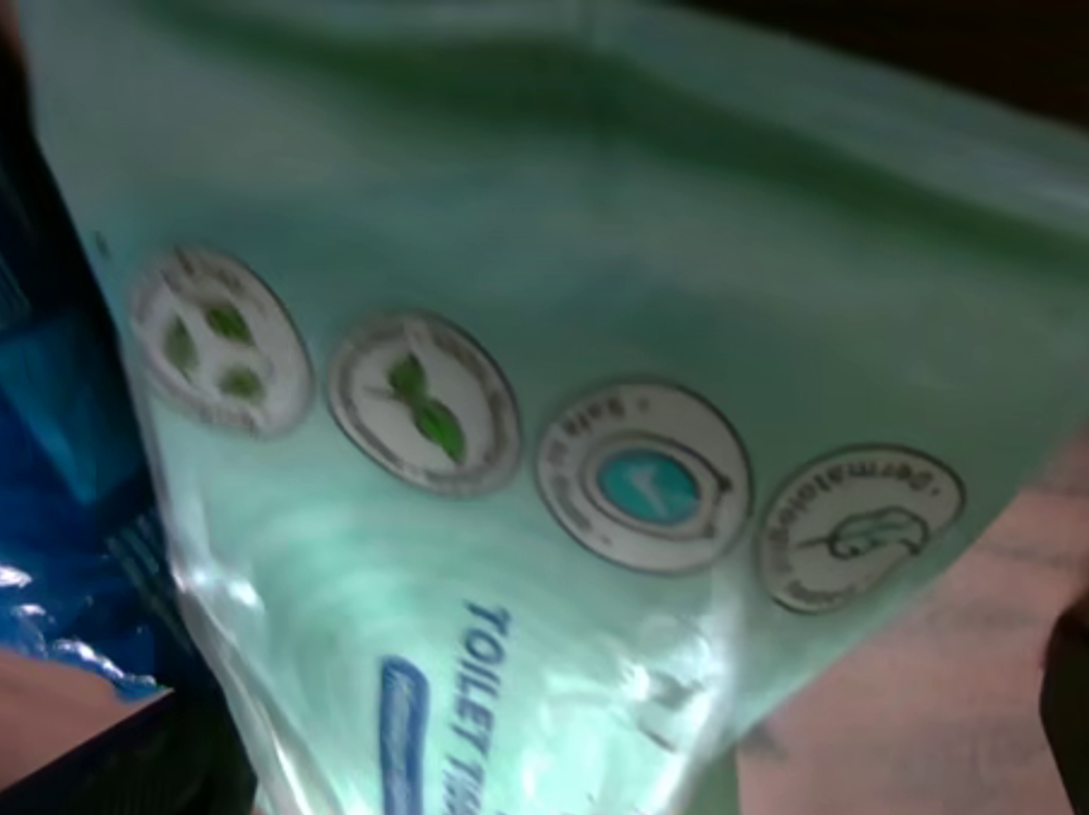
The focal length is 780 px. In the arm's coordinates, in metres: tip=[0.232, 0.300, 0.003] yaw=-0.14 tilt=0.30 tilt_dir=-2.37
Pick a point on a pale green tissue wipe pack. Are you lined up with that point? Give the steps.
Pale green tissue wipe pack: at (631, 311)
Spot straight below the gripper: (647, 620)
Error right in the picture ≈ -0.001 m
Error up in the picture ≈ 0.054 m
Picture right, in the arm's axes = (cos(yaw), sin(yaw)) = (cos(-0.14), sin(-0.14)) = (0.990, -0.140)
Picture up, in the arm's axes = (-sin(yaw), cos(yaw)) = (0.140, 0.990)
Move = error right · picture right + error up · picture up = -0.001 · (0.990, -0.140) + 0.054 · (0.140, 0.990) = (0.007, 0.054) m
Goal = tip + move = (0.232, 0.300) + (0.007, 0.054) = (0.239, 0.354) m
Distance to move = √(0.007² + 0.054²) = 0.054 m
Lined up (within 0.02 m)? 0.054 ≥ 0.02, so no
